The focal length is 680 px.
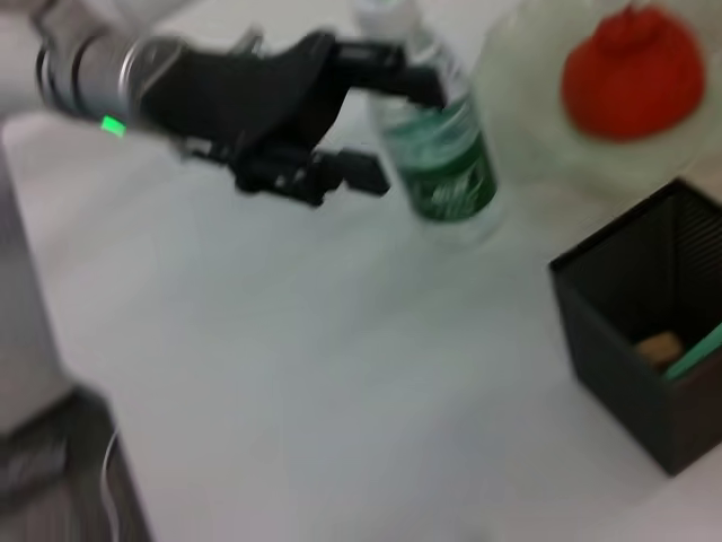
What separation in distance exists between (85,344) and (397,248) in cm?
24.7

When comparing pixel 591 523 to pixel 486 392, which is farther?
pixel 486 392

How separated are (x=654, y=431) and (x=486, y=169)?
7.07 inches

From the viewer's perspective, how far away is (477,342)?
409mm

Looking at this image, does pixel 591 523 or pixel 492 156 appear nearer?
pixel 591 523

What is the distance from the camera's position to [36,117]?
74.1 cm

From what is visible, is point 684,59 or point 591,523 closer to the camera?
point 591,523

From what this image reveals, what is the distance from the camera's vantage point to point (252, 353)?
459mm

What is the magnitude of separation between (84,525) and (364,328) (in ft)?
3.177

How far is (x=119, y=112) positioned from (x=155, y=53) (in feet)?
0.117

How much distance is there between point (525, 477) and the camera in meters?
0.354

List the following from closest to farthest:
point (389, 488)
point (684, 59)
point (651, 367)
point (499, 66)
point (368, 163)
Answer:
point (651, 367)
point (368, 163)
point (389, 488)
point (684, 59)
point (499, 66)

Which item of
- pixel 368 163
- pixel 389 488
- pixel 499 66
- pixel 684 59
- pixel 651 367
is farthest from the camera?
pixel 499 66

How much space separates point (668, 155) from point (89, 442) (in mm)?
1167

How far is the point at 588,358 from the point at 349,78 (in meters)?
0.180

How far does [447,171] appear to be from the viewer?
0.395 metres

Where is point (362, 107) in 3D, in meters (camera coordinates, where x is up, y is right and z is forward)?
(0.138, -0.005, 0.575)

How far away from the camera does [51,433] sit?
4.322 feet

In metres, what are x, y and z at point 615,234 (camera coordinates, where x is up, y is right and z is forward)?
(0.017, 0.108, 0.301)

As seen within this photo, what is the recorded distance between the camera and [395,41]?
13.34 inches

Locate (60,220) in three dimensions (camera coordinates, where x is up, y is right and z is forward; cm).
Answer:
(4.6, -27.6, 61.7)

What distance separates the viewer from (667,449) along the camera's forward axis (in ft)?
1.008

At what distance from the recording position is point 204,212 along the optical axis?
558 mm
